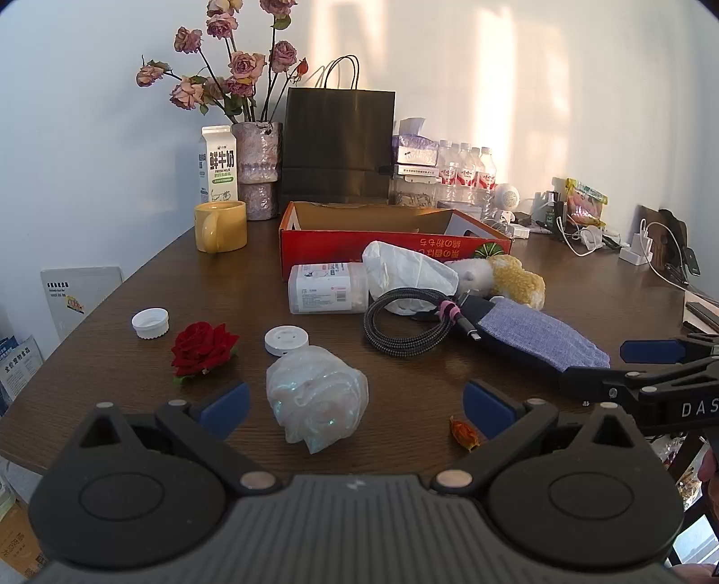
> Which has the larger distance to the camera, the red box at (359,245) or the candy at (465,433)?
The red box
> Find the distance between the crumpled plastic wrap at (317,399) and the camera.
17.2 cm
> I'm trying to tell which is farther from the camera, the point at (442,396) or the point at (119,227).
The point at (119,227)
